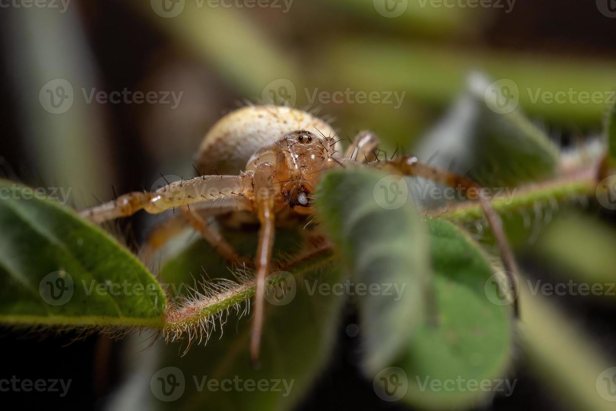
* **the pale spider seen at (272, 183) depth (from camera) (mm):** 29
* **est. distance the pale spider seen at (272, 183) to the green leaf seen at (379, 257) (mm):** 8
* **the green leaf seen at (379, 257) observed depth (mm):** 22
